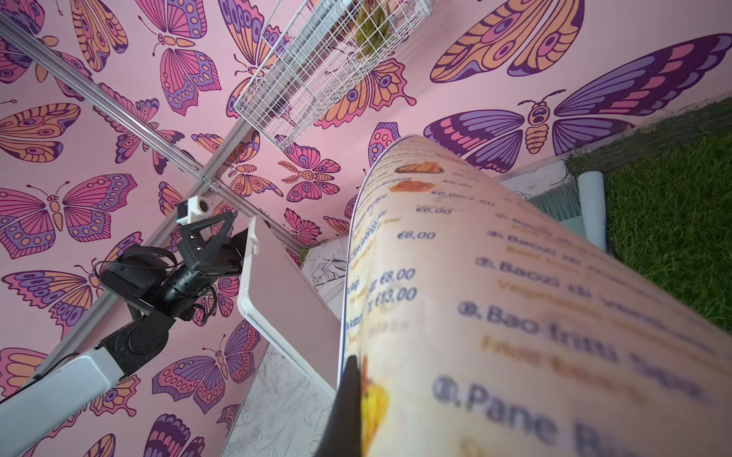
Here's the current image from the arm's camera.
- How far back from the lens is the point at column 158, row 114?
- 26.7 inches
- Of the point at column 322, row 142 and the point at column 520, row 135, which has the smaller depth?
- the point at column 520, row 135
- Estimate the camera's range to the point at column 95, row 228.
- 24.3 inches
